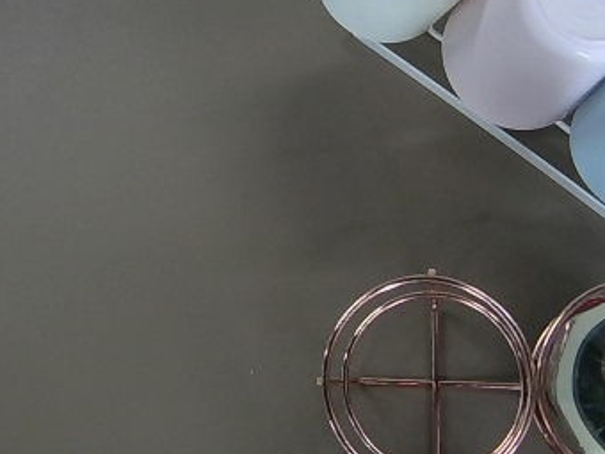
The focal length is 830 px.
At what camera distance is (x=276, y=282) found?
19.06 inches

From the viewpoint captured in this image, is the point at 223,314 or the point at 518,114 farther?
the point at 223,314

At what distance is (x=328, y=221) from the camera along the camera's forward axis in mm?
487

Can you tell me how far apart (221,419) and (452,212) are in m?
0.176

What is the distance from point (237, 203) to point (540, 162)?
178 mm

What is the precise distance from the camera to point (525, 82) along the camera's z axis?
37.3 cm

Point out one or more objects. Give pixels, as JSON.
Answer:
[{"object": "empty ring", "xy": [427, 380]}]

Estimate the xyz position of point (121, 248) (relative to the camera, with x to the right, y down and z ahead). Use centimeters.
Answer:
(-10.9, 1.3, 50.1)

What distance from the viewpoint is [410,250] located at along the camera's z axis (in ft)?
1.567

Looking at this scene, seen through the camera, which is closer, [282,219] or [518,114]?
[518,114]

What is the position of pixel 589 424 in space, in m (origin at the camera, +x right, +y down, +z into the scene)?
(0.121, 0.083, 0.355)

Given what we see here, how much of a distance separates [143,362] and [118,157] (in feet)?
0.415

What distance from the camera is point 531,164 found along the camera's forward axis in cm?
47.8

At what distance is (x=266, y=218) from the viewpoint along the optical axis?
49.3 centimetres

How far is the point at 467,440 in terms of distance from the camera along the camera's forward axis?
45.4 cm

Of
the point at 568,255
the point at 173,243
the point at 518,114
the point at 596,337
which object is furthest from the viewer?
the point at 173,243

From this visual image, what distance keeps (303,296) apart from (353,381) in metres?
0.055

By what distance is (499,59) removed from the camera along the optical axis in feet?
1.222
